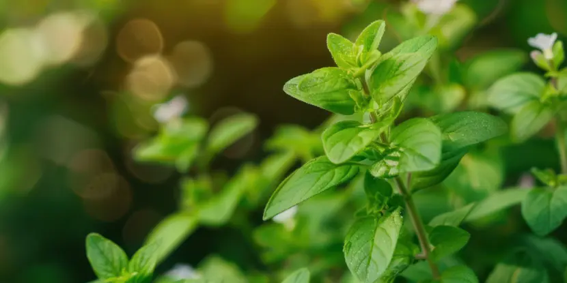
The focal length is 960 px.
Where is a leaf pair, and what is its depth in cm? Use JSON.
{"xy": [356, 66], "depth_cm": 23.2}
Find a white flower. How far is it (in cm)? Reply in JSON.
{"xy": [171, 109], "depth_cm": 36.4}
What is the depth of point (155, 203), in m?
0.512
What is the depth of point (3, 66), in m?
0.543
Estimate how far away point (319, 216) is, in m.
0.327
